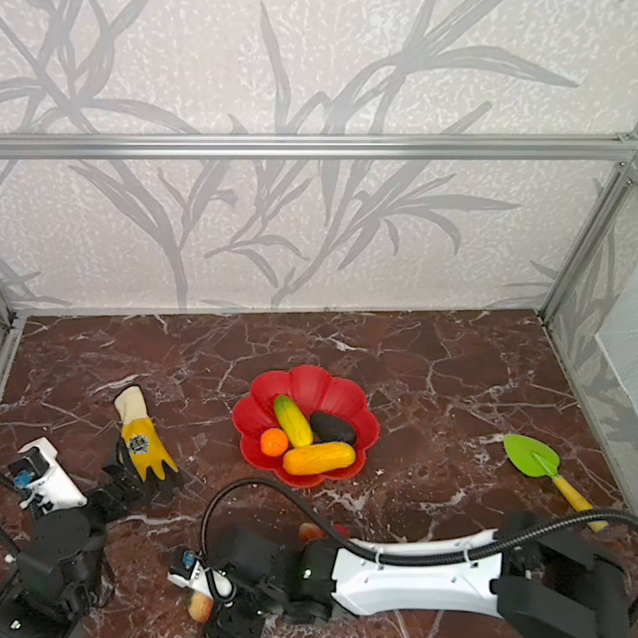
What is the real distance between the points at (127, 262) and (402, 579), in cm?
86.4
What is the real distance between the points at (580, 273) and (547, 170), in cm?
25.0
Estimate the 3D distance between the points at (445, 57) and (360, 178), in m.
0.23
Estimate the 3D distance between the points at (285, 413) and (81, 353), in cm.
44.7
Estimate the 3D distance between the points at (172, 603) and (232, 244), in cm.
66.8
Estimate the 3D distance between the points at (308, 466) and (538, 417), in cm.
46.2
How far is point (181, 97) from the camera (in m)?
0.92
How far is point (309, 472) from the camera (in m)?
0.96
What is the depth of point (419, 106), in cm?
94.1
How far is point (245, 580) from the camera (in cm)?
65.2
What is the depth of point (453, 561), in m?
0.51
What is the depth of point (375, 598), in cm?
57.4
